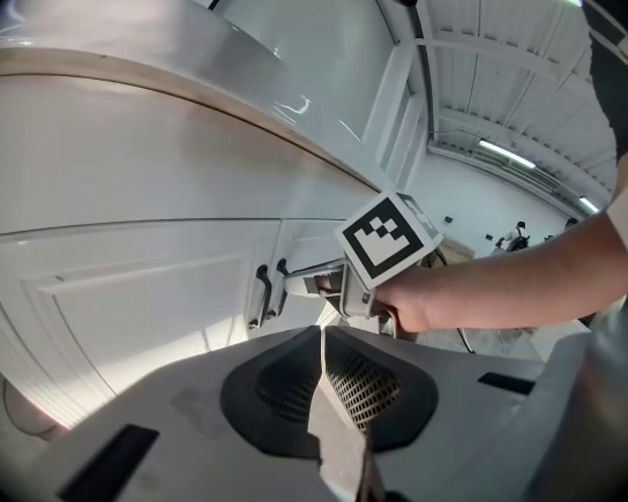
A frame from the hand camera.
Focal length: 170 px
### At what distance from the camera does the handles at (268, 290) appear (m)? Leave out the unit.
0.233

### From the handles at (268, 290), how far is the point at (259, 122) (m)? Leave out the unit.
0.197

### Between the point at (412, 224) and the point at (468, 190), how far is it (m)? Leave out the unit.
4.471

